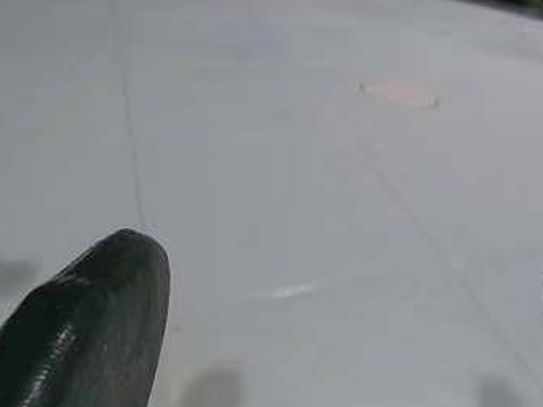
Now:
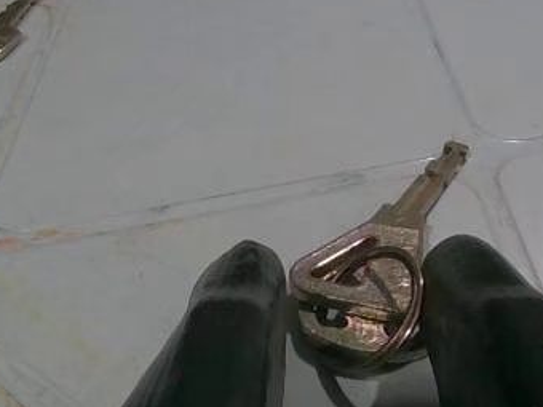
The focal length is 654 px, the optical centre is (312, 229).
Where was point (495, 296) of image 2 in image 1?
on the gripper
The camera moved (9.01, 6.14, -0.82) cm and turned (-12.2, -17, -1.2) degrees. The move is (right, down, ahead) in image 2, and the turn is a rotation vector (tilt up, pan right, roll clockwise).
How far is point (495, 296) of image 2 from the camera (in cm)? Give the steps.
Same point in image 1: it moves with the camera, so can't triangulate
Depth ≈ 7.9 cm
